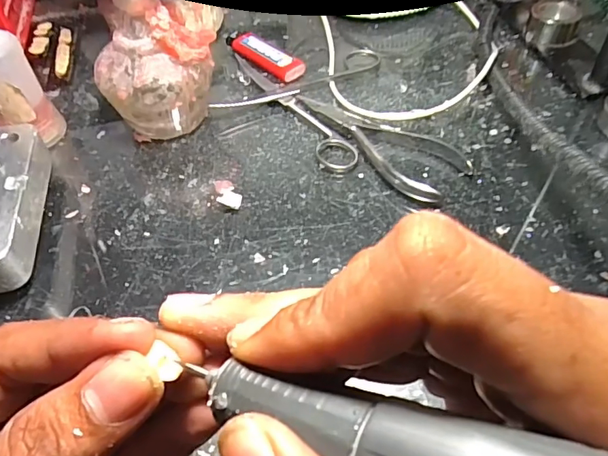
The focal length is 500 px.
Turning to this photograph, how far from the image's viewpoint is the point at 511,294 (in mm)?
78

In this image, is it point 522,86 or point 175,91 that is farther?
point 522,86

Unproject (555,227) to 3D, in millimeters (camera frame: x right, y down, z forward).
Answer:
(144, 0, 283)

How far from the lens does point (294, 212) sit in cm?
29.8

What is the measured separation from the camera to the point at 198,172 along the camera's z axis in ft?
1.059

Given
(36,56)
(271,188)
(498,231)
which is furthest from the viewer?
(36,56)

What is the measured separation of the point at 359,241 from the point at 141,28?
18.1 centimetres

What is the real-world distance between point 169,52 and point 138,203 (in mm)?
94

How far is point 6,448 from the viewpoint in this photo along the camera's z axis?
0.109m

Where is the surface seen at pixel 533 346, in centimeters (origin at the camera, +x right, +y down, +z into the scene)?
(3.6, 1.8, 7.7)

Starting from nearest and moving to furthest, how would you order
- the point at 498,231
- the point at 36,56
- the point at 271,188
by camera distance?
the point at 498,231, the point at 271,188, the point at 36,56

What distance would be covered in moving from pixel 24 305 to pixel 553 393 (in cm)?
26.6

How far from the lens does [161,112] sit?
32.0 cm

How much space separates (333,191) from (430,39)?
193mm

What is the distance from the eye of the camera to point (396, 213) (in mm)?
296

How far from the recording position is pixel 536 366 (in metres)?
0.077

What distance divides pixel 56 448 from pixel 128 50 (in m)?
0.250

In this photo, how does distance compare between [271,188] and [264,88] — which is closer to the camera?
[271,188]

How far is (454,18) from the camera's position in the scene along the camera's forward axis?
430mm

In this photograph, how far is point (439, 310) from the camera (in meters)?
0.078

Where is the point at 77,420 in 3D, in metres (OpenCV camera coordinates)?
(-0.051, 0.043, 0.112)

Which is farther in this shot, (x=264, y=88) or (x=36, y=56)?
(x=36, y=56)

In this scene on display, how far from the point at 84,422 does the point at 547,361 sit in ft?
0.318
